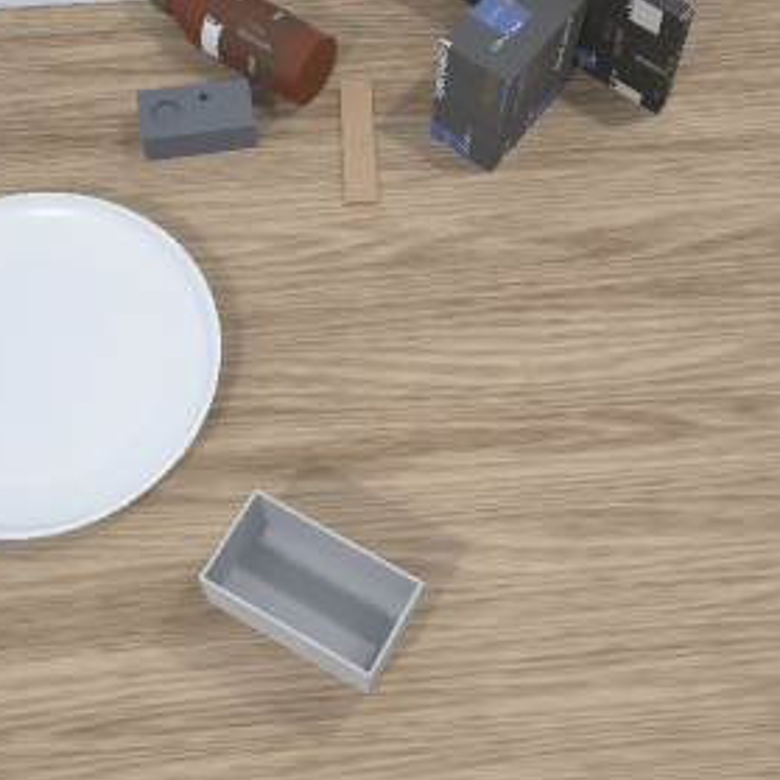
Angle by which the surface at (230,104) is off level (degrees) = 0°
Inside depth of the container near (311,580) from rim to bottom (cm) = 5.0 cm
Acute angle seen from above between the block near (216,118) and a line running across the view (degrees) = 10°
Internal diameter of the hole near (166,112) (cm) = 1.9 cm
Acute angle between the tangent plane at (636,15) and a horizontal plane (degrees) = 78°
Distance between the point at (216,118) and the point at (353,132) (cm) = 9.0 cm
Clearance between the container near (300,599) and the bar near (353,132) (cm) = 21.4 cm
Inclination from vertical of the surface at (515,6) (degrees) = 90°
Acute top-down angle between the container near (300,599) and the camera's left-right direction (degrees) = 29°
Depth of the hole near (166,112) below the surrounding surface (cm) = 0.4 cm
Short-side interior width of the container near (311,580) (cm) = 5.2 cm
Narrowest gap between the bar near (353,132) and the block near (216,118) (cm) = 5.6 cm
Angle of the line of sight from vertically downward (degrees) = 24°
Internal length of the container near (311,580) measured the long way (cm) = 9.7 cm
